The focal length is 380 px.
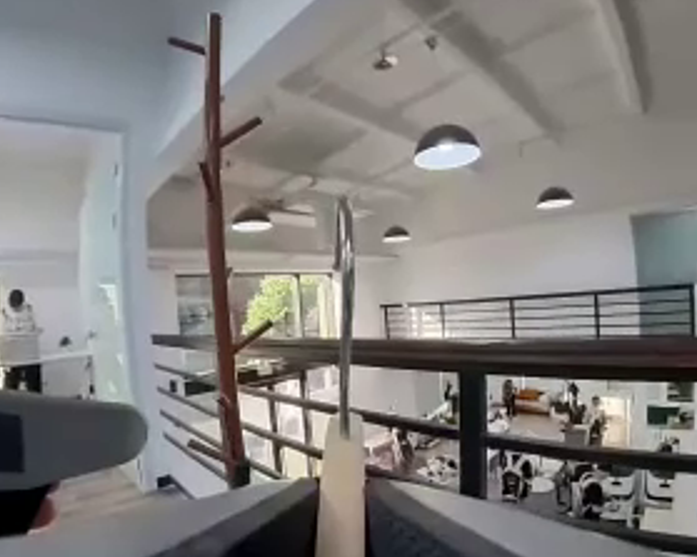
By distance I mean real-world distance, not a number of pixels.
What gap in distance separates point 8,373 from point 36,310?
1.02m

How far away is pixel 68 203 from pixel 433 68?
192.52 inches

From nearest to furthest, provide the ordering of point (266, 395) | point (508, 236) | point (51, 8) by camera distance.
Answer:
point (266, 395)
point (51, 8)
point (508, 236)

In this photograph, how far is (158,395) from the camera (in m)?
2.31

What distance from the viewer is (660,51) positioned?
3.45m

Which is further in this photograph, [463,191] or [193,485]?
[463,191]

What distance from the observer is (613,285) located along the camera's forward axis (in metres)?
5.43

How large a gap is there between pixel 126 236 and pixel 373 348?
6.439 feet

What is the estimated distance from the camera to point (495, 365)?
857mm

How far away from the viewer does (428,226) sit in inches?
294.12

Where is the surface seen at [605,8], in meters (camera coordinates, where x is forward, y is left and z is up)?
(2.911, -2.548, 2.710)

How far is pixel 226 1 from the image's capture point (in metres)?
1.86

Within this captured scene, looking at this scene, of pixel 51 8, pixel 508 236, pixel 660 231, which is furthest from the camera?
pixel 508 236

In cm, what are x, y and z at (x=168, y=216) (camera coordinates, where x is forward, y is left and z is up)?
(541.0, 272.8, 96.8)

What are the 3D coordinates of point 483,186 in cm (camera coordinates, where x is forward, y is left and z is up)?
(665.4, -246.5, 170.5)

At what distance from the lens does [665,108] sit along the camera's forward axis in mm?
4590

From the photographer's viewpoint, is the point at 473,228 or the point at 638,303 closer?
the point at 638,303

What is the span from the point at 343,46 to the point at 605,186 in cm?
465.3

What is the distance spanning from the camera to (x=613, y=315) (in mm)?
5505

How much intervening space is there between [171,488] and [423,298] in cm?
629.5

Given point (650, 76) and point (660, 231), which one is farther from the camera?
point (660, 231)

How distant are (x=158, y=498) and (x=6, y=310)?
347.5 centimetres

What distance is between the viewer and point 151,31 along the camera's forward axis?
2409 millimetres
